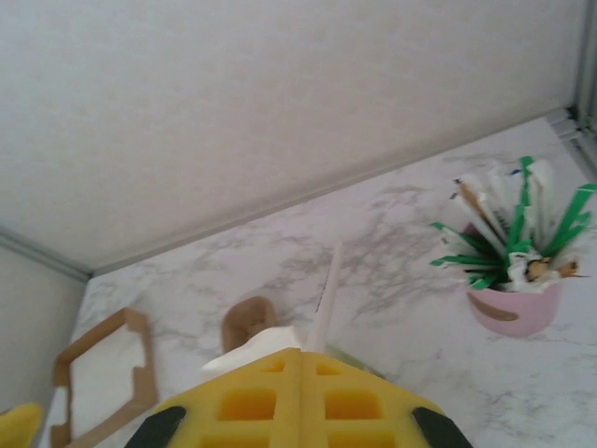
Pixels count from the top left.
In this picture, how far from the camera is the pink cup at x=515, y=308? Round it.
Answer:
39 cm
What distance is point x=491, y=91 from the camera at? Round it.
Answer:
60 cm
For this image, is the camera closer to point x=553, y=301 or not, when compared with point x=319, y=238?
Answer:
Yes
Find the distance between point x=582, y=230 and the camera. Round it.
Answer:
32 cm
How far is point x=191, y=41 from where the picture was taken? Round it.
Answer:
50 cm
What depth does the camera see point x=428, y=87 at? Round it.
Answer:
59 cm
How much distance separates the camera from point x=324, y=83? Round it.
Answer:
57 cm
